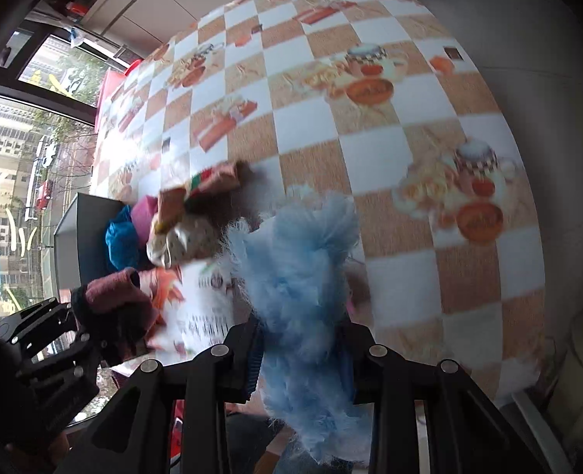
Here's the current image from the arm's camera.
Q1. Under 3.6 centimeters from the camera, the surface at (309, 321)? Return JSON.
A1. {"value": false}

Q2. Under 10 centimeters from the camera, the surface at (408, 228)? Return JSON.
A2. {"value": false}

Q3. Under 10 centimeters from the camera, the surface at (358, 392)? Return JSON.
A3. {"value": true}

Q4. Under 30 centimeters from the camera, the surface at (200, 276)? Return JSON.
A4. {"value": true}

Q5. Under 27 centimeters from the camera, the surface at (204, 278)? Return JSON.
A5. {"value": true}

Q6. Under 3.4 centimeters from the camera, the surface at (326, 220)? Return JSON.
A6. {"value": false}

